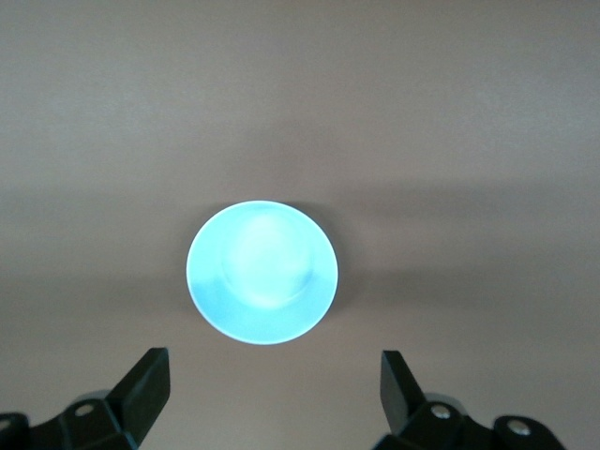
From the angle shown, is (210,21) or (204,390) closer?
(210,21)

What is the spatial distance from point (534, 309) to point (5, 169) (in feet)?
1.623

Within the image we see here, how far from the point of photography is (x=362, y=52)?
0.292 m

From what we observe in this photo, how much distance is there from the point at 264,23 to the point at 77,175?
20.6 centimetres

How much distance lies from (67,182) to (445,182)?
33.1 cm

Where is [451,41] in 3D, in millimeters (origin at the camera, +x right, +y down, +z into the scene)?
(120, -149, 290)

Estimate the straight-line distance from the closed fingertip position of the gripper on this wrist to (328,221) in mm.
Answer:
173

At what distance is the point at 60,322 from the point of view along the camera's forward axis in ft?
1.127

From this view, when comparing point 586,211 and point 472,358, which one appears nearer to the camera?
point 586,211

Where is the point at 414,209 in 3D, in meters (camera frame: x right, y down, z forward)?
(0.099, -0.015, 0.318)

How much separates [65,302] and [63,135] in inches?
6.07

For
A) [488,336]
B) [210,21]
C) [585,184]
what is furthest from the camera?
[488,336]

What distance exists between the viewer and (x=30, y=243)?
328 millimetres

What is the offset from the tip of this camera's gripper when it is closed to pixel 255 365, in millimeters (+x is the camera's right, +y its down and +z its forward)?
(-35, 75, 187)

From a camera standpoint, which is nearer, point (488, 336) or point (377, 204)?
point (377, 204)

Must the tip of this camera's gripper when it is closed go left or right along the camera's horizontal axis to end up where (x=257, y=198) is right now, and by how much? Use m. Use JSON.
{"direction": "left", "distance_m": 0.029}

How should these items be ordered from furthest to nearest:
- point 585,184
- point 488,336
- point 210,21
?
point 488,336
point 585,184
point 210,21

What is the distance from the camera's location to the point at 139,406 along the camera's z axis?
12.2cm

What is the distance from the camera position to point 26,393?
0.360 metres

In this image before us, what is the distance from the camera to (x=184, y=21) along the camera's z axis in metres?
0.288

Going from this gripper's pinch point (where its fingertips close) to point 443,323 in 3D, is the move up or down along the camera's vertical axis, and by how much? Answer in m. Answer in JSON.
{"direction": "down", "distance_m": 0.032}

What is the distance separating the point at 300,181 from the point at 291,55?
10.2 centimetres

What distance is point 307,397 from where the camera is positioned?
358 millimetres

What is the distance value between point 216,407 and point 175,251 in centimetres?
16.4

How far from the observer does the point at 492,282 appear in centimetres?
33.1

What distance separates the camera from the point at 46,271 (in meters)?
0.333

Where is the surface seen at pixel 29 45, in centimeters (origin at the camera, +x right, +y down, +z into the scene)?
(-22.2, -14.8, 29.3)
